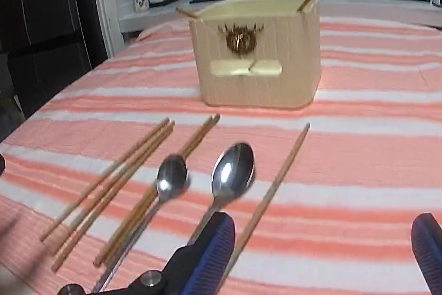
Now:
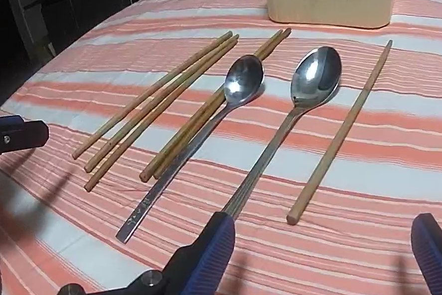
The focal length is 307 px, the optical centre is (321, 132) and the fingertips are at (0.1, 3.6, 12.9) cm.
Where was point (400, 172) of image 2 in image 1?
[297, 263]
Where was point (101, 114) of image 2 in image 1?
[60, 200]
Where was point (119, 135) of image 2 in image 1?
[76, 222]
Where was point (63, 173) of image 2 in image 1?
[33, 253]
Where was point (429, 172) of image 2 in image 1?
[323, 262]
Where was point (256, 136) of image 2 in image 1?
[181, 230]
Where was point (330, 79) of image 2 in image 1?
[242, 178]
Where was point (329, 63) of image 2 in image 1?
[242, 161]
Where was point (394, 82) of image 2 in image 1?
[303, 171]
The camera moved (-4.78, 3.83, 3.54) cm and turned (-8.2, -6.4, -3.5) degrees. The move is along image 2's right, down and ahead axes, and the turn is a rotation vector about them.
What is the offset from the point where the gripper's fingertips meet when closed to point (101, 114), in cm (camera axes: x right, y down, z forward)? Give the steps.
Match in image 1: (60, 200)
Lens distortion: too large to triangulate
Estimated depth ~ 24.7 cm
Right of the camera ~ -21.8 cm
Down from the camera ~ -1.8 cm
Offset = (right, down, depth) - fingertips = (-21.8, -1.8, 24.7) - (0.1, 3.6, 12.9) = (-21.9, -5.4, 11.8) cm
Between the fingers? no
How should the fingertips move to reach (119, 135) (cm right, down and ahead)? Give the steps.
Match in image 1: (76, 222)
Lens distortion: too large to triangulate
Estimated depth ~ 21.9 cm
Right of the camera ~ -17.0 cm
Down from the camera ~ 0.2 cm
Offset = (right, down, depth) - fingertips = (-17.0, 0.2, 21.9) - (0.1, 3.6, 12.9) = (-17.1, -3.4, 9.0) cm
Between the fingers? no
